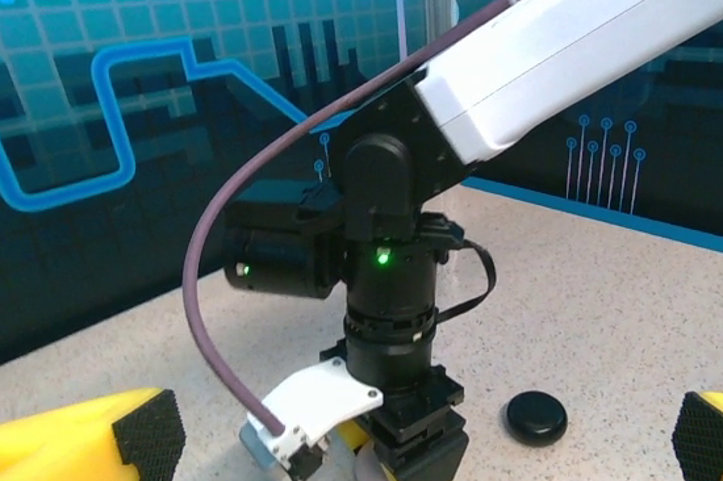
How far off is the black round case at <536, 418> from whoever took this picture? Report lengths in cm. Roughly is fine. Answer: 40 cm, roughly.
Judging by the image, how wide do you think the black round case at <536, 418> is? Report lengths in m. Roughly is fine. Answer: 0.05 m or so.
